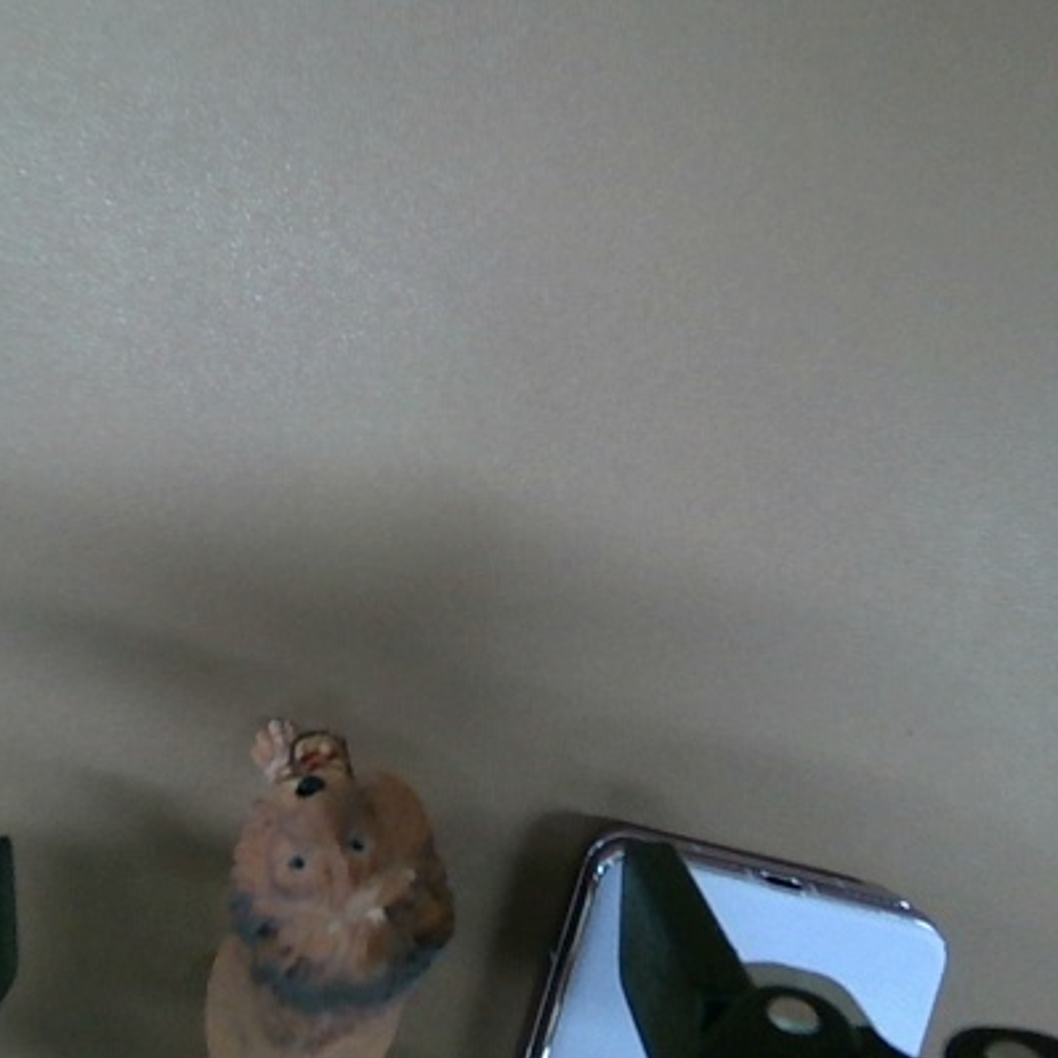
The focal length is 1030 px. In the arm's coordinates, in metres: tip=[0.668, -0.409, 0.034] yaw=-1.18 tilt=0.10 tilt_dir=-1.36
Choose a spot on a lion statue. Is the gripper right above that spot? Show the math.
Lion statue: pixel (325, 923)
Going straight down, the gripper lands at: (321, 863)
Offset right in the picture ~ 0.000 m
Offset up in the picture ~ 0.008 m (measured in the arm's xy plane; from this camera angle, the point appears below the landing spot)
Picture right, in the arm's axes = (cos(yaw), sin(yaw)) = (cos(-1.18), sin(-1.18)) = (0.381, -0.925)
Picture up, in the arm's axes = (-sin(yaw), cos(yaw)) = (0.925, 0.381)
Move = offset right * picture right + offset up * picture up = 0.000 * (0.381, -0.925) + 0.008 * (0.925, 0.381) = (0.007, 0.003) m
New position = tip + move = (0.668, -0.409) + (0.007, 0.003) = (0.675, -0.406) m
Distance to move = sqrt(0.007**2 + 0.003**2) = 0.008 m
Lined up (within 0.02 m)? 0.008 < 0.02, so yes
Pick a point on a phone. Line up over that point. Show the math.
Phone: pixel (804, 955)
Going straight down, the gripper lands at: (321, 863)
Offset right in the picture ~ 0.097 m
Offset up in the picture ~ -0.041 m
Picture right, in the arm's axes = (cos(yaw), sin(yaw)) = (cos(-1.18), sin(-1.18)) = (0.381, -0.925)
Picture up, in the arm's axes = (-sin(yaw), cos(yaw)) = (0.925, 0.381)
Move = offset right * picture right + offset up * picture up = 0.097 * (0.381, -0.925) + (-0.041) * (0.925, 0.381) = (-0.001, -0.105) m
New position = tip + move = (0.668, -0.409) + (-0.001, -0.105) = (0.667, -0.514) m
Distance to move = sqrt((-0.001)**2 + (-0.105)**2) = 0.105 m
Lined up to begin with (within 0.02 m)? 0.105 >= 0.02, so no
